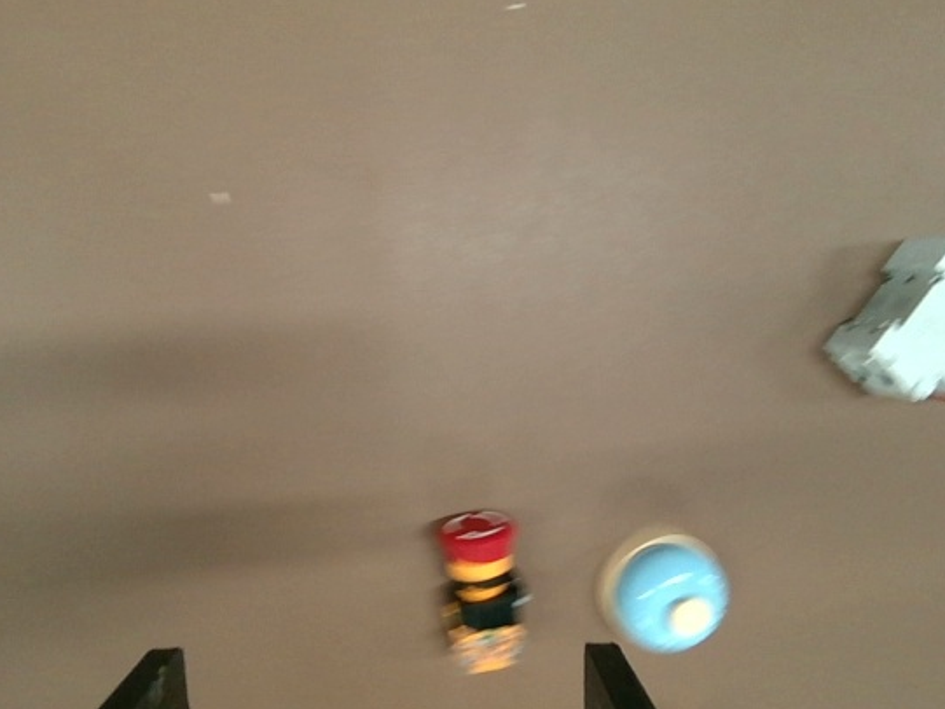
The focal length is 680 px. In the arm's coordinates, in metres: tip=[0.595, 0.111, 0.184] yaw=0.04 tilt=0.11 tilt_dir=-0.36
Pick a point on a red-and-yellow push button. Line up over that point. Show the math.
Red-and-yellow push button: at (481, 615)
Going straight down, the gripper lands at: (366, 470)
Gap right in the image ≈ 0.056 m
Gap up in the image ≈ -0.072 m
Image right, in the arm's axes = (cos(yaw), sin(yaw)) = (cos(0.04), sin(0.04)) = (0.999, 0.040)
Image up, in the arm's axes = (-sin(yaw), cos(yaw)) = (-0.040, 0.999)
Move = gap right × image right + gap up × image up = 0.056 × (0.999, 0.040) + (-0.072) × (-0.040, 0.999) = (0.059, -0.070) m
Goal = tip + move = (0.595, 0.111) + (0.059, -0.070) = (0.654, 0.041) m
Length of the move = √(0.059² + (-0.070)²) = 0.092 m
Lined up before moving (within 0.02 m)? 0.092 ≥ 0.02, so no
